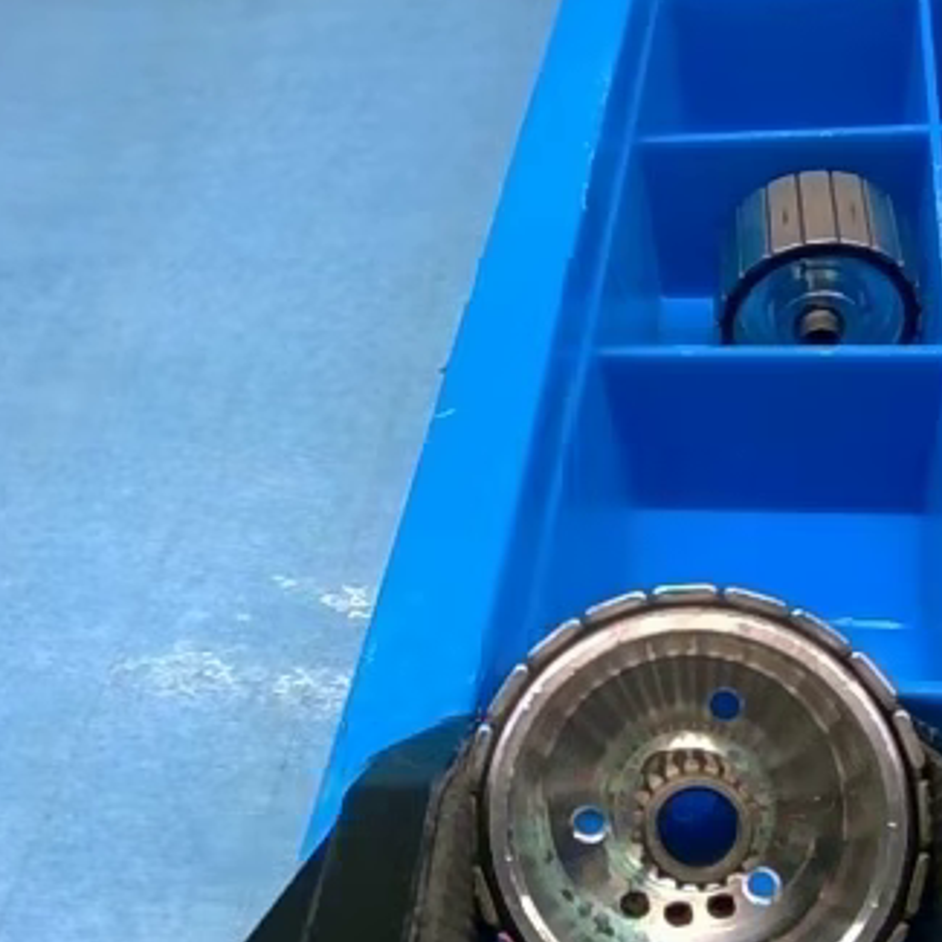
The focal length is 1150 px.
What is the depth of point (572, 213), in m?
0.161
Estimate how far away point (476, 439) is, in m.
0.135
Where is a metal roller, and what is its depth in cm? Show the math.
Pixel: (697, 821)
Opposite edges: (482, 821), (926, 821)
Size in the image = 926 − 482 = 444 px
True size ≈ 3.6 cm
Distance from the camera = focal length × true size / size in the image = 1150 × 3.6 / 444 = 9.3 cm
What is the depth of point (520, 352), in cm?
14.3
